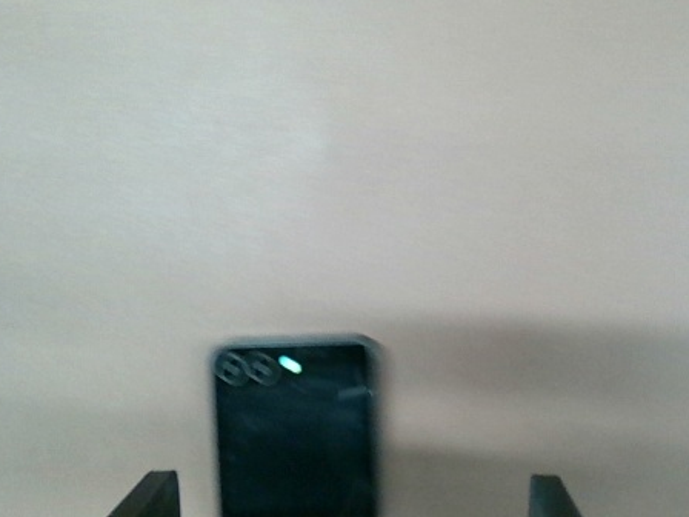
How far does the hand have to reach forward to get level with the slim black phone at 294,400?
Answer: 10.0 cm
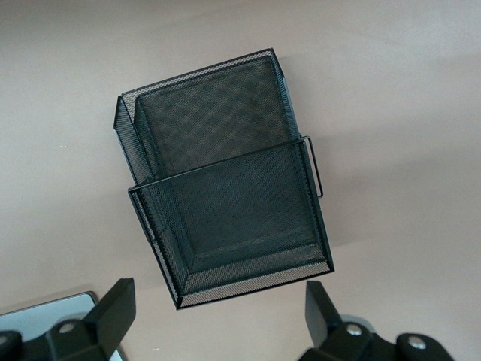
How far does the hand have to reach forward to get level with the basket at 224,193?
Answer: 38.9 cm
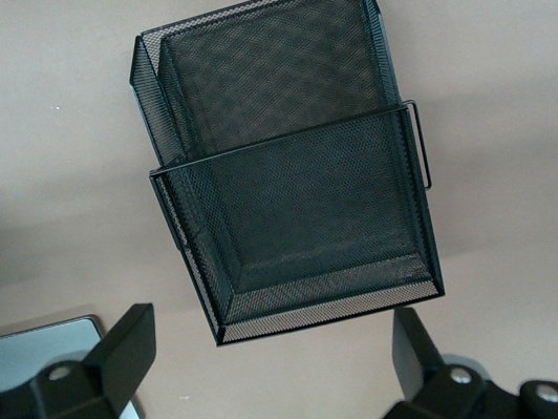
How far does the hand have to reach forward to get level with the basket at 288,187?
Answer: 37.6 cm
